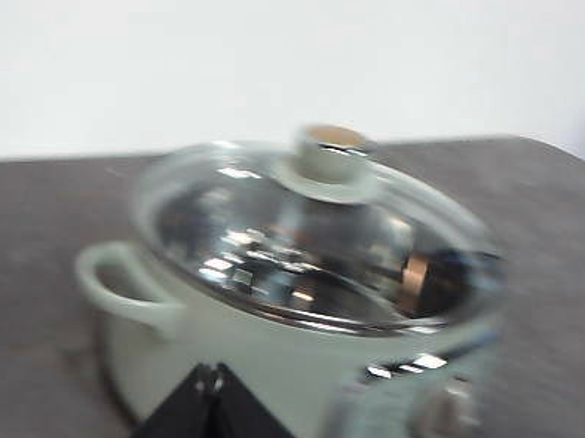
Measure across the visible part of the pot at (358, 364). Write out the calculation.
Actual span ~ 22.0 cm
Opposite edges: (119, 240), (496, 341)
Span in the image = sqrt((496 - 119)**2 + (341 - 240)**2) = 390 px
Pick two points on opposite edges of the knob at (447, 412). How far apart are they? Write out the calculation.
Actual span ~ 3.8 cm
Opposite edges: (413, 436), (473, 396)
Span in the image = sqrt((473 - 413)**2 + (436 - 396)**2) = 72 px
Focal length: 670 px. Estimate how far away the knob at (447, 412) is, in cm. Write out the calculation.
Depth = focal length * actual span / span in the image = 670 * 3.8 / 72 = 35.4 cm
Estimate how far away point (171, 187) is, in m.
0.45
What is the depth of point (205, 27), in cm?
77.2
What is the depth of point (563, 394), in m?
0.54
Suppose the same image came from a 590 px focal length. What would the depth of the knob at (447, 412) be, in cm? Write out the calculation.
Depth = focal length * actual span / span in the image = 590 * 3.8 / 72 = 31.1 cm
